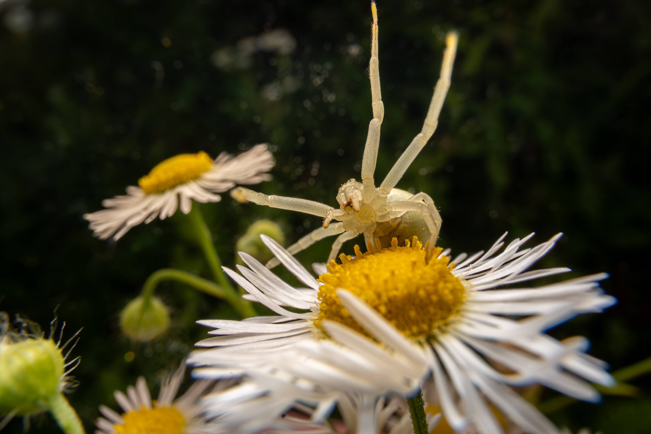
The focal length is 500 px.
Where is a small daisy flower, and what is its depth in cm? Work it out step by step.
Location: (179, 188)
Edge pixels: (90, 225), (269, 153)
Apparent size = √((269 - 90)² + (225 - 153)²) = 193 px
Actual size ≈ 1.6 cm
Distance = focal length · actual size / apparent size = 500 · 1.6 / 193 = 4.1 cm
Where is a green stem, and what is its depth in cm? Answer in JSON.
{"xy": [216, 264], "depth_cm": 4.0}
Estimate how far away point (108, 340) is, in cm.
5.3
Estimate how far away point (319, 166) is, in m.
0.055
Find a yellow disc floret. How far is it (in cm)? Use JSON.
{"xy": [395, 287], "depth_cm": 2.3}
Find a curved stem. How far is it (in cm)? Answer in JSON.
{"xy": [193, 284], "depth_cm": 3.9}
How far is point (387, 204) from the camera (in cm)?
2.9
